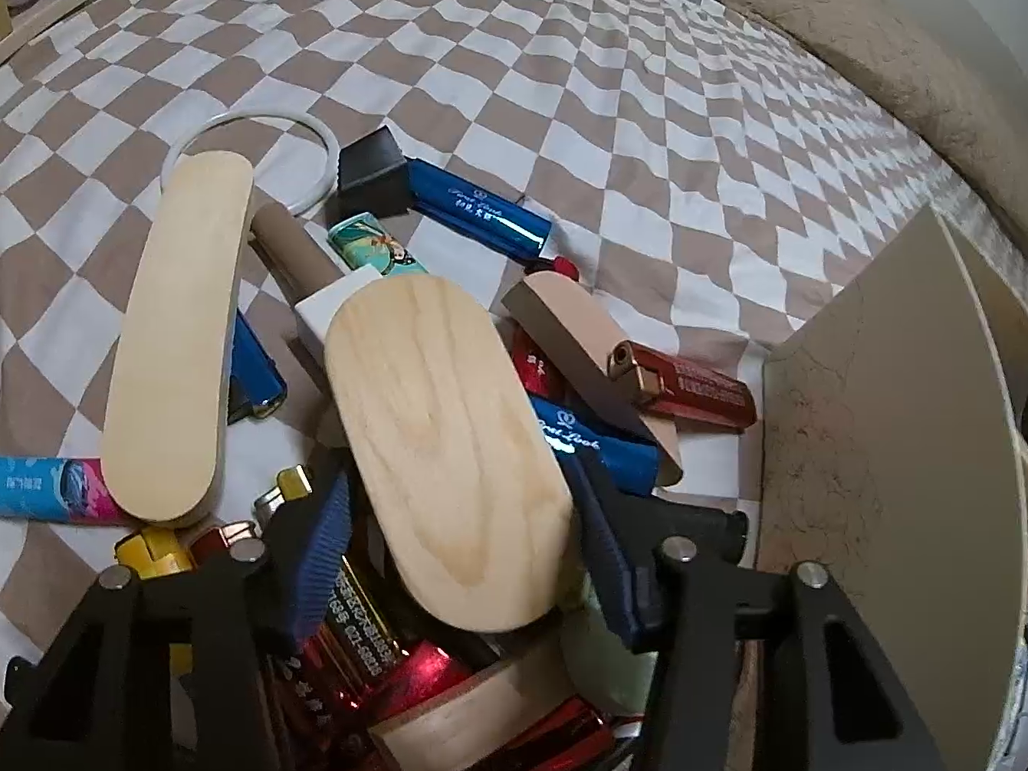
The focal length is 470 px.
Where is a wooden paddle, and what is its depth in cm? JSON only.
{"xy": [448, 450], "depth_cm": 10.2}
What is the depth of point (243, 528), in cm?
10.9
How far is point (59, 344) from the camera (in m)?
0.123
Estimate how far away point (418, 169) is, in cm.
19.4
